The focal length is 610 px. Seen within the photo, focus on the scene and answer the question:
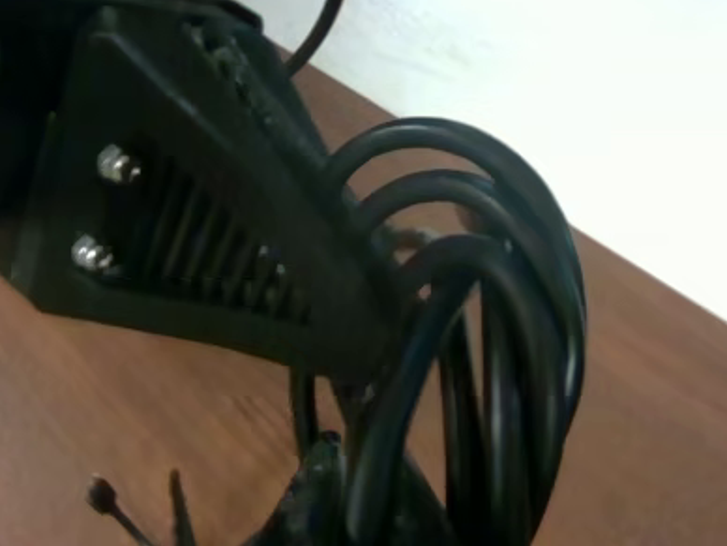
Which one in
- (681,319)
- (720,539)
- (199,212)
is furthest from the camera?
(681,319)

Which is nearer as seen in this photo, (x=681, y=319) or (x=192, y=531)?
(x=192, y=531)

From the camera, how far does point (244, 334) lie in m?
0.122

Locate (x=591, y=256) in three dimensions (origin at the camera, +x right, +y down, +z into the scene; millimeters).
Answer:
(249, -19, 663)

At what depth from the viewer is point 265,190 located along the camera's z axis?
10.8 centimetres

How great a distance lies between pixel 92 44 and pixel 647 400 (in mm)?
560

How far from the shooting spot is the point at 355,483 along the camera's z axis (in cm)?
7.6

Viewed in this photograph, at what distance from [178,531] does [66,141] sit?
0.387 m

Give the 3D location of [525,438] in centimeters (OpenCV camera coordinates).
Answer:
(2.5, 2.5, 9.4)

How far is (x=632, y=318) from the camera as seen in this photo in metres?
0.610

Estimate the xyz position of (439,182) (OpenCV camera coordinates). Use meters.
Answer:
(0.014, -0.016, 0.109)

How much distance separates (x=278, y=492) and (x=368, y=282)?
1.263 feet

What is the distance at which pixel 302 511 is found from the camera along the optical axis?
0.070 metres

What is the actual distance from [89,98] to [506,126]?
62.8 centimetres

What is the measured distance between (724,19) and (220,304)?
1.749 ft

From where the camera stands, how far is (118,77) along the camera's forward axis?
0.105 m

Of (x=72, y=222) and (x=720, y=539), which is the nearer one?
(x=72, y=222)

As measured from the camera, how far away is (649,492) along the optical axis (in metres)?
0.492

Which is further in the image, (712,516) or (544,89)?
(544,89)

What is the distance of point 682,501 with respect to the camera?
0.490 m

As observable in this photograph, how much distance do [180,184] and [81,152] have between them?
0.062 feet

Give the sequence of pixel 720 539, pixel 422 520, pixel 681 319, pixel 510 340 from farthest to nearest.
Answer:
pixel 681 319
pixel 720 539
pixel 510 340
pixel 422 520

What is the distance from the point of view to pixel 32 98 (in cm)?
10.9
